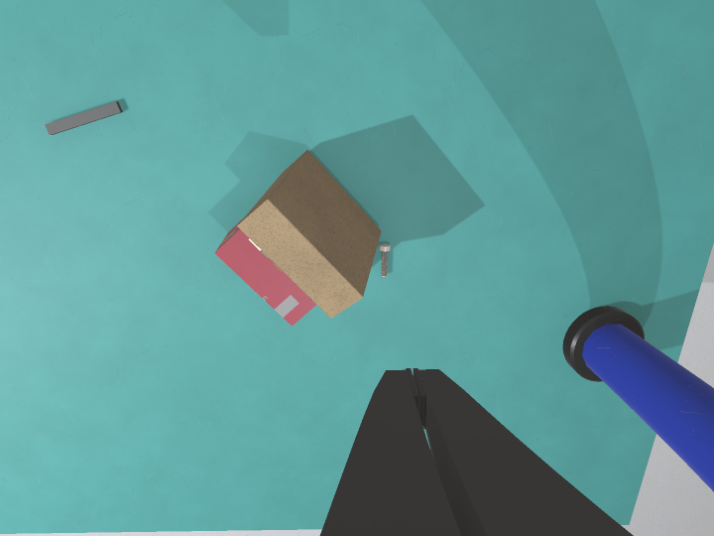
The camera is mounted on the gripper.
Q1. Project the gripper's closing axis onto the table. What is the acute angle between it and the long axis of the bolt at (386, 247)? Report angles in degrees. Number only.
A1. 89

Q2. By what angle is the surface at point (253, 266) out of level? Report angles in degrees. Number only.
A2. 0

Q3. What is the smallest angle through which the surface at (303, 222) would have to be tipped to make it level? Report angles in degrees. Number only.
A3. 70

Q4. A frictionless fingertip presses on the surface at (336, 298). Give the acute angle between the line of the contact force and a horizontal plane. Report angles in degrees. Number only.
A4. 70

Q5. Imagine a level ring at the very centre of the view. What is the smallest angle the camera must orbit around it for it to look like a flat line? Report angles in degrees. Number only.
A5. 71

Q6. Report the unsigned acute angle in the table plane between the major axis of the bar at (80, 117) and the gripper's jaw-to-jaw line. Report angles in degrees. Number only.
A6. 16

